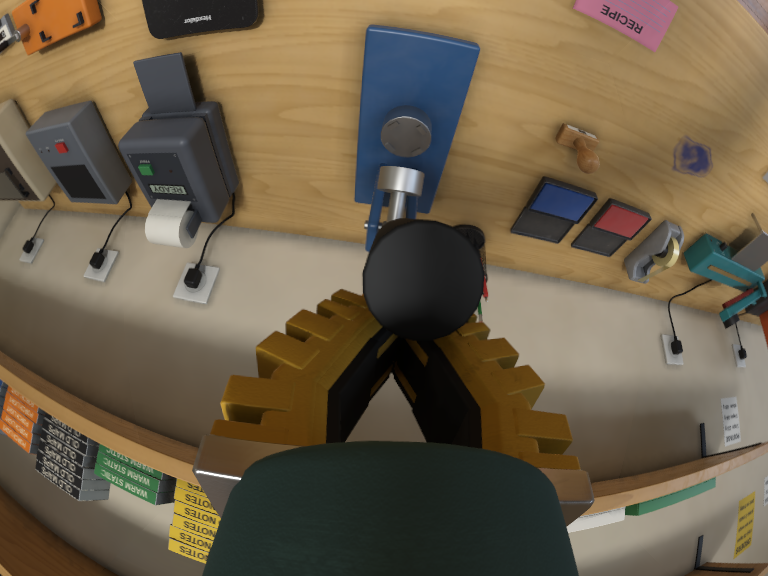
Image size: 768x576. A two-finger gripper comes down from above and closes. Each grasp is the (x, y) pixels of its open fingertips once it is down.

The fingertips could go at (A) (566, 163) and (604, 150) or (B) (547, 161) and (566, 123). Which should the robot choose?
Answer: A

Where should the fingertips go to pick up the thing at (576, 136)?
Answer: [[570, 156], [597, 150]]

